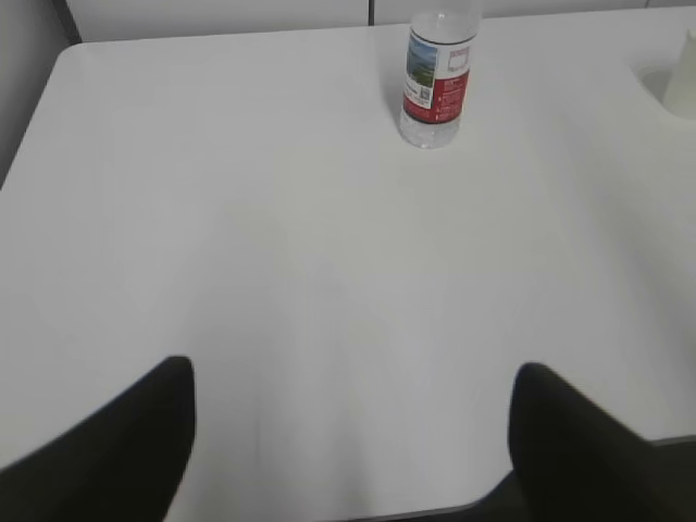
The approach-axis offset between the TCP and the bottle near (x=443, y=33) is 0.41 m.
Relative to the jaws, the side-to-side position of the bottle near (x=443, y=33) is 0.08 m right.
